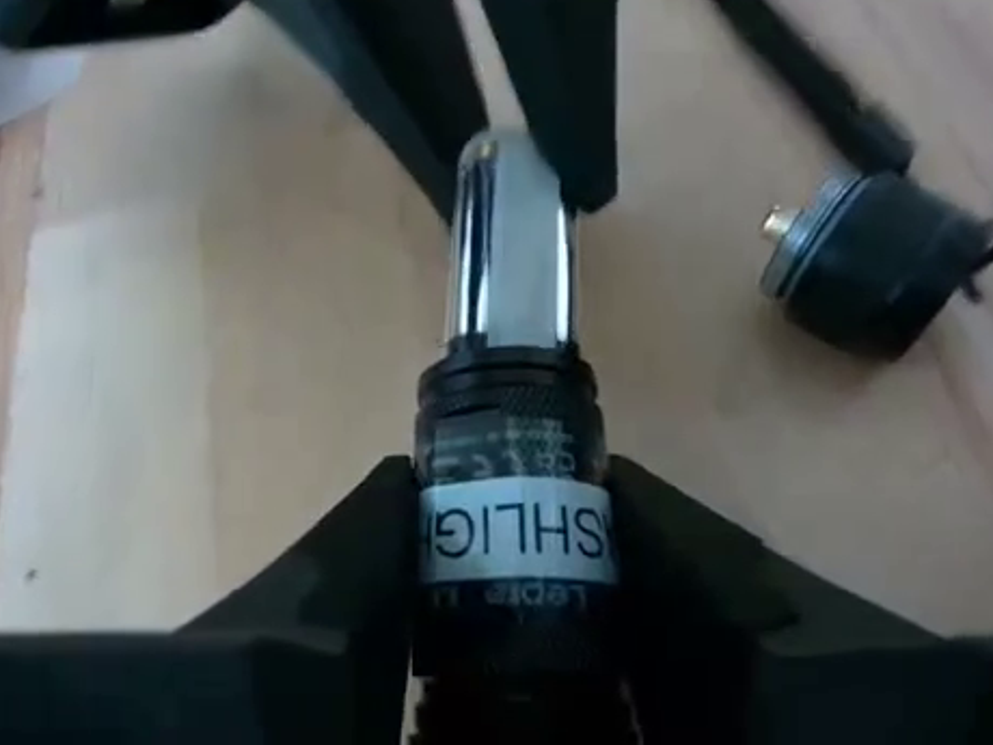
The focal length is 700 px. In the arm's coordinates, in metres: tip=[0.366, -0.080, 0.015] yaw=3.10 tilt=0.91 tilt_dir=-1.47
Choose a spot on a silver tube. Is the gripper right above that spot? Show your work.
Silver tube: at (510, 303)
Going straight down, the gripper lands at: (506, 485)
Offset right in the picture ≈ 0.004 m
Offset up in the picture ≈ 0.018 m
Picture right, in the arm's axes = (cos(yaw), sin(yaw)) = (cos(3.10), sin(3.10)) = (-0.999, 0.042)
Picture up, in the arm's axes = (-sin(yaw), cos(yaw)) = (-0.042, -0.999)
Move = offset right × picture right + offset up × picture up = 0.004 × (-0.999, 0.042) + 0.018 × (-0.042, -0.999) = (-0.005, -0.018) m
New position = tip + move = (0.366, -0.080) + (-0.005, -0.018) = (0.361, -0.098) m
Length of the move = √((-0.005)² + (-0.018)²) = 0.019 m
Lined up (within 0.02 m)? 0.019 < 0.02, so yes
